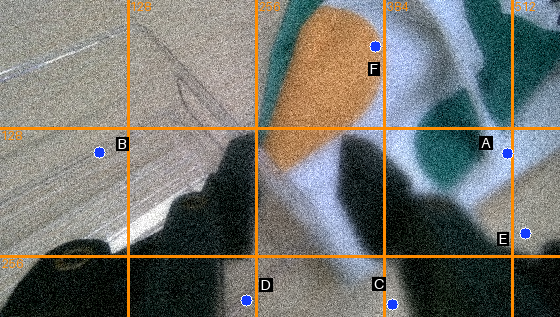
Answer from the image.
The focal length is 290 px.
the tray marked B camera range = 8 inches
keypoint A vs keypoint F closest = Keypoint F
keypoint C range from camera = 7 inches
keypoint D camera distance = 7 inches
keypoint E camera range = 8 inches
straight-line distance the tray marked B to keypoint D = 6 inches
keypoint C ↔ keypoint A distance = 6 inches
